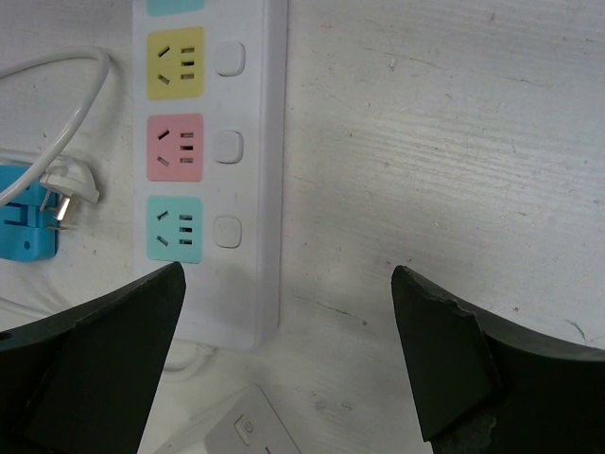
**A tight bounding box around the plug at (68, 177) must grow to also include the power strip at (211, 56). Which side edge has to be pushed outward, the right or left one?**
right

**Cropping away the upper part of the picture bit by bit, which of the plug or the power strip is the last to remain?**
the plug

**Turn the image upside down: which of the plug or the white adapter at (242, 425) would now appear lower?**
the plug

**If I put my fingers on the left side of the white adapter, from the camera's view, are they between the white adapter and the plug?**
yes

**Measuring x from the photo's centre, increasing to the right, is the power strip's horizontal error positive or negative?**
negative

